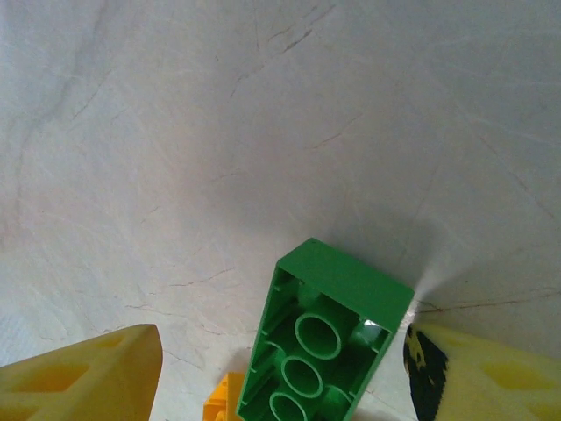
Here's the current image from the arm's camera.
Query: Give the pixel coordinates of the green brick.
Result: [329, 338]
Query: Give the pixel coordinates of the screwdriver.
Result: Not found
